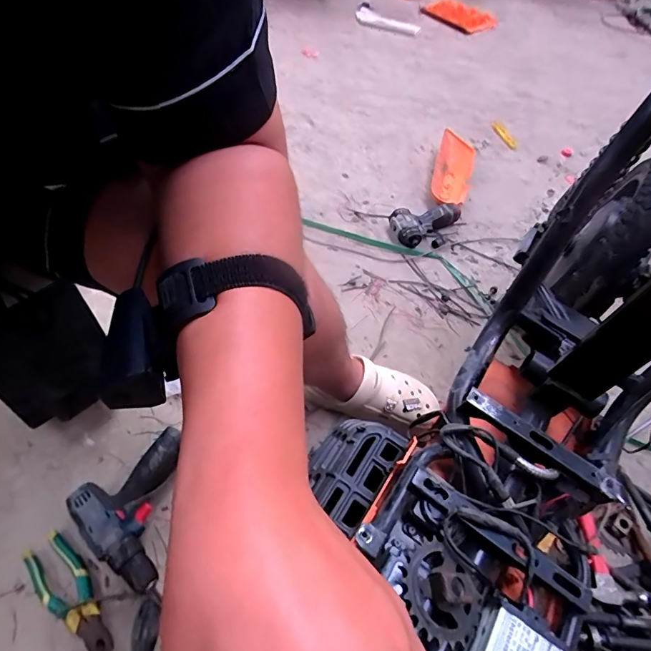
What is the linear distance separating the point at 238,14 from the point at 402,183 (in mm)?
1130

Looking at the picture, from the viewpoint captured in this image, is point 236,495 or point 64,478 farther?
point 64,478

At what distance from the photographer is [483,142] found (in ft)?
4.628

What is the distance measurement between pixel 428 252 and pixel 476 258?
0.124 metres

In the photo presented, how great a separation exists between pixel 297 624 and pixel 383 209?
3.705 feet

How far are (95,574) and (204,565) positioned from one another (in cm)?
62.3

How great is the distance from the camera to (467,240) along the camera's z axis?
1.156 meters

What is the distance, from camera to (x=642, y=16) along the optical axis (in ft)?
5.946

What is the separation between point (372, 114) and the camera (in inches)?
59.25

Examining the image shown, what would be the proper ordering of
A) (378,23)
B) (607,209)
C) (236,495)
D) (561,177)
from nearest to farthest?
(236,495) → (607,209) → (561,177) → (378,23)

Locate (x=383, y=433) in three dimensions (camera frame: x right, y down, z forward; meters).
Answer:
(0.078, 0.144, 0.570)

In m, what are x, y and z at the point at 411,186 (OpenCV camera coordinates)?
(0.258, -0.415, 1.274)

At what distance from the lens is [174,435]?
0.709 meters

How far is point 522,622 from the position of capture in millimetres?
400

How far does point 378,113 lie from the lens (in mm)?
1509

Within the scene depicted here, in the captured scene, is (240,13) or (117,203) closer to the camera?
(240,13)

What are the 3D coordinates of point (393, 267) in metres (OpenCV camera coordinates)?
(0.167, -0.143, 1.056)

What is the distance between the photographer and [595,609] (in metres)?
0.649

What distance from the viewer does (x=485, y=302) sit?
1.023 metres

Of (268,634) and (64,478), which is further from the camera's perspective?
(64,478)

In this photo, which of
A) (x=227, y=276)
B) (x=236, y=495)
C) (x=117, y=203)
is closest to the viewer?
(x=236, y=495)

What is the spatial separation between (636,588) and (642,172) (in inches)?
26.38
